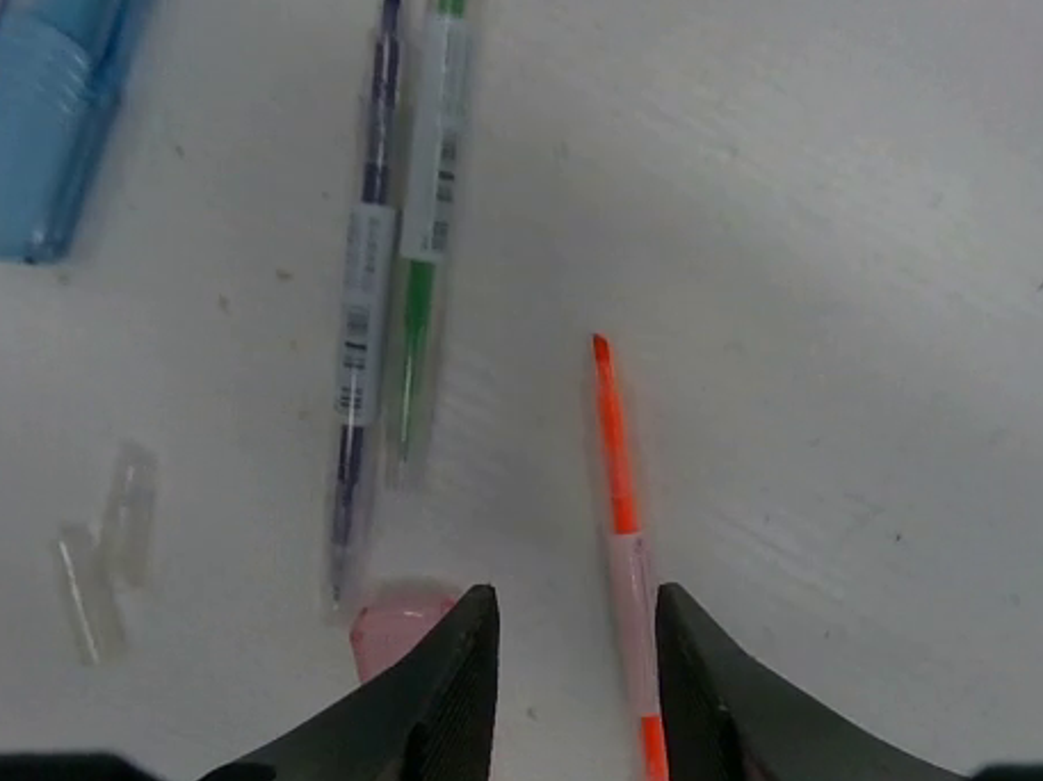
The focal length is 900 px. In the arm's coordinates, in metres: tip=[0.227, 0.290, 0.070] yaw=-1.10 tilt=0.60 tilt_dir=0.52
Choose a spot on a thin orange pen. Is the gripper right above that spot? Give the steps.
Thin orange pen: at (621, 512)
Where the gripper would land: (591, 479)
Offset right in the picture ≈ 0.007 m
Offset up in the picture ≈ -0.007 m
Picture right, in the arm's axes = (cos(yaw), sin(yaw)) = (cos(-1.10), sin(-1.10)) = (0.454, -0.891)
Picture up, in the arm's axes = (-sin(yaw), cos(yaw)) = (0.891, 0.454)
Move = offset right · picture right + offset up · picture up = 0.007 · (0.454, -0.891) + (-0.007) · (0.891, 0.454) = (-0.003, -0.009) m
Goal = tip + move = (0.227, 0.290) + (-0.003, -0.009) = (0.224, 0.281) m
Length of the move = √((-0.003)² + (-0.009)²) = 0.009 m
Lined up (within 0.02 m)? 0.009 < 0.02, so yes
